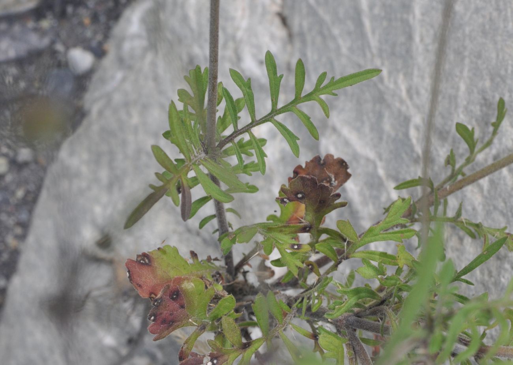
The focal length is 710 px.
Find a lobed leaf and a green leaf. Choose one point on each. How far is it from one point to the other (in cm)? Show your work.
Lobed leaf: at (273, 79), depth ≈ 23.0 cm
Green leaf: at (349, 80), depth ≈ 22.7 cm
Difference in the image plane ≈ 2.4 cm
Depth difference = 23.0 − 22.7 = 0.3 cm
Distance = √(difference in the image plane² + depth difference²) = √(2.4² + 0.3²) = 2.4 cm
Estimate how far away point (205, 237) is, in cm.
40.6
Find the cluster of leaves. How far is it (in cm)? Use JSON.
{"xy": [227, 143], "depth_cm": 24.6}
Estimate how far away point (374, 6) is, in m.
0.37
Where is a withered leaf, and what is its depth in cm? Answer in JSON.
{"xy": [325, 171], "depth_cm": 27.7}
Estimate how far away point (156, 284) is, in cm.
25.6
